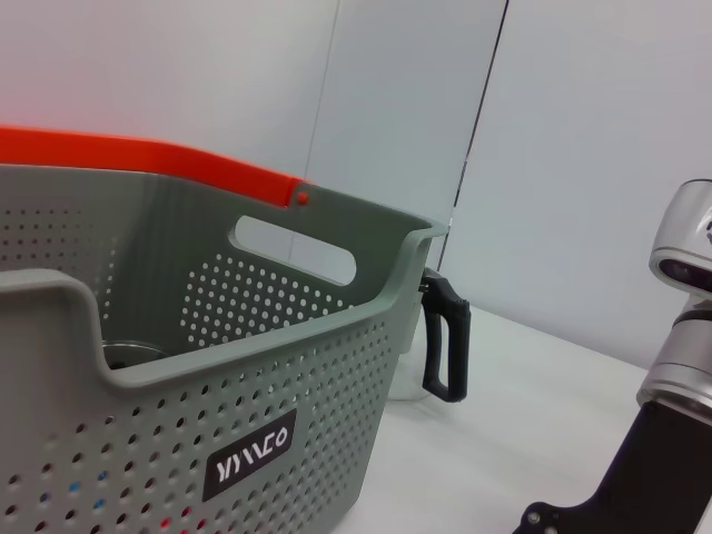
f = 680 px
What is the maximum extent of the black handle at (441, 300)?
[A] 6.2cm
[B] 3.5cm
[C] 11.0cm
[C] 11.0cm
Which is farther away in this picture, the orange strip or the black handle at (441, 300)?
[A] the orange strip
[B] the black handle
[B] the black handle
